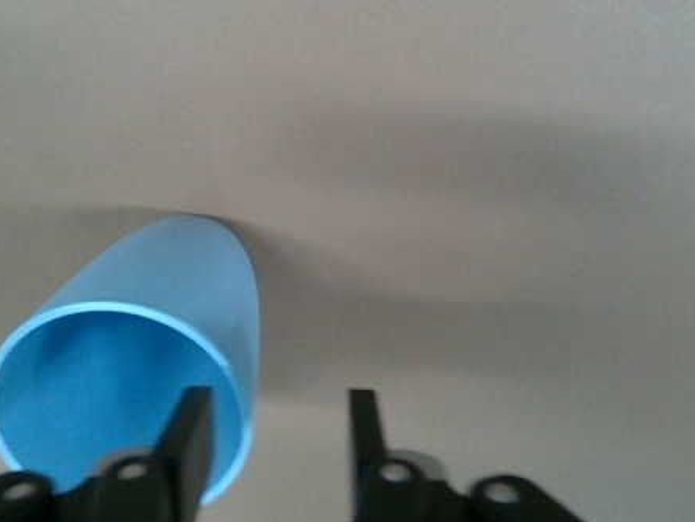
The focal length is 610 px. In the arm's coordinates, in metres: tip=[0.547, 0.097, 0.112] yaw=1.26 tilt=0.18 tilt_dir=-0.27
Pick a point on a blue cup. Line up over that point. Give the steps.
Blue cup: at (107, 338)
Going straight down, the gripper lands at: (294, 264)
Gap right in the image ≈ -0.073 m
Gap up in the image ≈ -0.015 m
Image right, in the arm's axes = (cos(yaw), sin(yaw)) = (cos(1.26), sin(1.26)) = (0.306, 0.952)
Image up, in the arm's axes = (-sin(yaw), cos(yaw)) = (-0.952, 0.306)
Move = gap right · image right + gap up · image up = -0.073 · (0.306, 0.952) + (-0.015) · (-0.952, 0.306) = (-0.008, -0.074) m
Goal = tip + move = (0.547, 0.097) + (-0.008, -0.074) = (0.539, 0.023) m
Distance to move = √((-0.008)² + (-0.074)²) = 0.074 m
Already lined up (within 0.02 m)? 0.074 ≥ 0.02, so no
